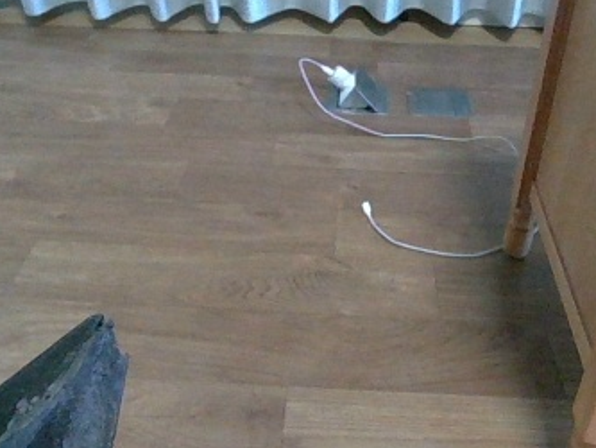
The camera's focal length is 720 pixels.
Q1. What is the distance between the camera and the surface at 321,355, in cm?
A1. 84.8

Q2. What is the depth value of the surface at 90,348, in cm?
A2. 9.1

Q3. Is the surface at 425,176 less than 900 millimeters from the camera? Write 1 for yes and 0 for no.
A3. 0

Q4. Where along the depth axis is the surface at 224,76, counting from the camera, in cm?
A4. 146.9

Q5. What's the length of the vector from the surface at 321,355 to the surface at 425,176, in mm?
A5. 435

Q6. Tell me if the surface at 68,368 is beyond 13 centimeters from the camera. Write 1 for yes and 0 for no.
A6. 0

